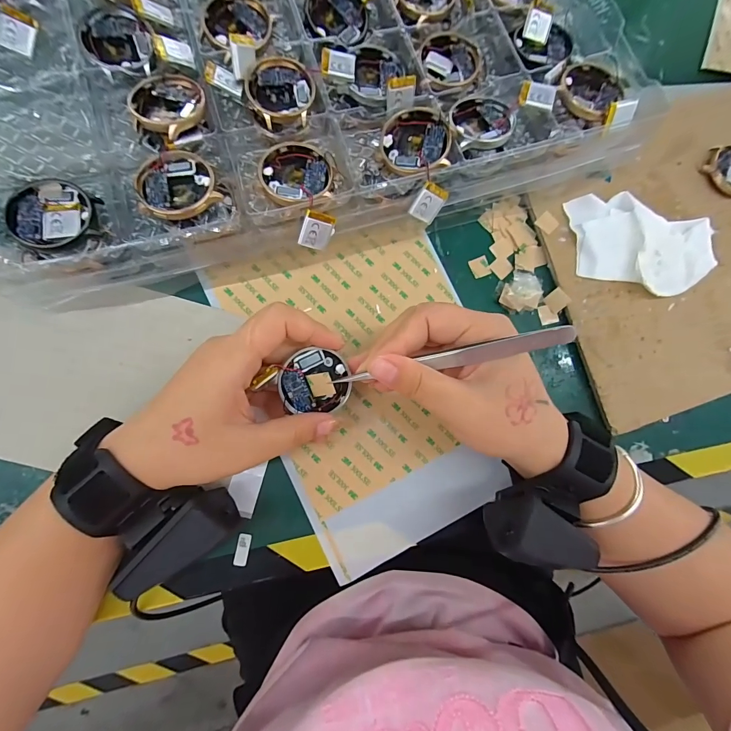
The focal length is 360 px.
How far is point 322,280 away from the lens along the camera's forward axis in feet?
0.88

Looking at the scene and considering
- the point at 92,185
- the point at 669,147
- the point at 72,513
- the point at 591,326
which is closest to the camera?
the point at 72,513

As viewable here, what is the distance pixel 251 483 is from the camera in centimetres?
24.4

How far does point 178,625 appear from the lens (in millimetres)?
879

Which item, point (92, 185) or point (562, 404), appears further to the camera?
point (562, 404)

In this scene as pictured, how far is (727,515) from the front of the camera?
1.09 meters

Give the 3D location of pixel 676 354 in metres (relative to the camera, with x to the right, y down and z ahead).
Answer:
(0.246, -0.008, 0.287)

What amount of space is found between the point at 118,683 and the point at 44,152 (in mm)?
1138

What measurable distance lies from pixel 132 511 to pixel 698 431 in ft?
1.33

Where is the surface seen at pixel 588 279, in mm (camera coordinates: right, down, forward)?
(175, -67, 284)

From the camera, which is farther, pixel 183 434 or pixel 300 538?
pixel 300 538

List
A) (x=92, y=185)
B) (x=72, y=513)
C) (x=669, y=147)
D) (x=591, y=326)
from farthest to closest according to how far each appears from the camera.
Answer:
1. (x=669, y=147)
2. (x=591, y=326)
3. (x=92, y=185)
4. (x=72, y=513)

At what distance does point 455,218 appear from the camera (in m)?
0.29

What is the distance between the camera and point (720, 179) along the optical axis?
306mm

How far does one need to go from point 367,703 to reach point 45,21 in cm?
45.0

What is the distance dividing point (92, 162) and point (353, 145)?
0.533 ft

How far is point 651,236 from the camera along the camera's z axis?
28.1cm

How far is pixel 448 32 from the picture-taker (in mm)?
264

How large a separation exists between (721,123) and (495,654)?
0.48 metres

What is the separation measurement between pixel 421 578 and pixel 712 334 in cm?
32.4

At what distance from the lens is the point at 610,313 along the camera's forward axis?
285mm

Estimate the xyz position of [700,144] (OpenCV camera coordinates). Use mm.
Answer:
(291, -192, 314)

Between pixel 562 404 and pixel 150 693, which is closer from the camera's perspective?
pixel 562 404
